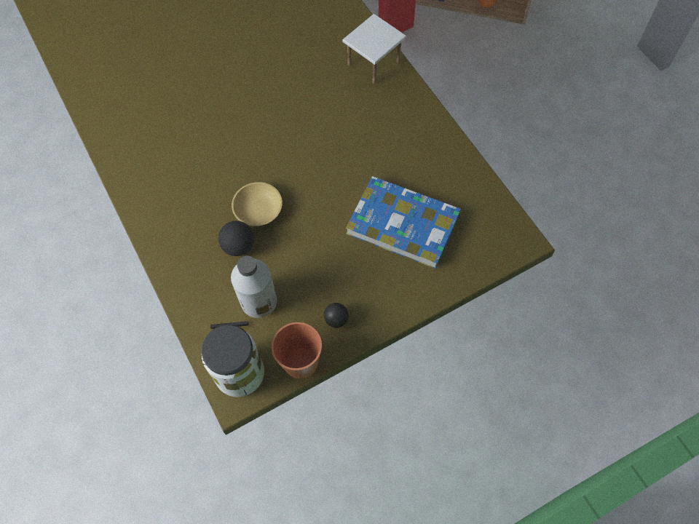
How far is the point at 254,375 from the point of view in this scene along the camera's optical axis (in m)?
1.151

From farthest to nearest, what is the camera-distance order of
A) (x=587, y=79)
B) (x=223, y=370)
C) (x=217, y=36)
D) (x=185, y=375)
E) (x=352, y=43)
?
(x=587, y=79)
(x=185, y=375)
(x=217, y=36)
(x=352, y=43)
(x=223, y=370)

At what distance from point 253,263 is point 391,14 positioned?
1.610 metres

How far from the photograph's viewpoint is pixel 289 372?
117.4cm

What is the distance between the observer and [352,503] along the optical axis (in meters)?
1.900

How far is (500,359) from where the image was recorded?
2062mm

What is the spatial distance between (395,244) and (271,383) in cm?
32.6

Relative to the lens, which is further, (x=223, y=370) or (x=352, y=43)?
(x=352, y=43)

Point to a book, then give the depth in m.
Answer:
(403, 222), 1.314 m

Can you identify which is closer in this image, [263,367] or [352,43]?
[263,367]

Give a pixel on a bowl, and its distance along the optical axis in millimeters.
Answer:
(256,204), 1357 millimeters

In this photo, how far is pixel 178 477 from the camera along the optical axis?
1938mm

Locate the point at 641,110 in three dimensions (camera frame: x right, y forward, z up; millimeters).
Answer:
(976, 2427, 507)

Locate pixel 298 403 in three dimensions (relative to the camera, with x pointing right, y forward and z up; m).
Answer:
(-0.143, 2.018, -0.393)

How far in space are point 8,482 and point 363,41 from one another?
4.855 ft

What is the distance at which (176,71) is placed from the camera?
150.3 centimetres

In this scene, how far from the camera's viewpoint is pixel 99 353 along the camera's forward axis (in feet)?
6.864

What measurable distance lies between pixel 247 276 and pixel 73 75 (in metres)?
0.681

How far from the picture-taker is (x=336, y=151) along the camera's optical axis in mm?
1410
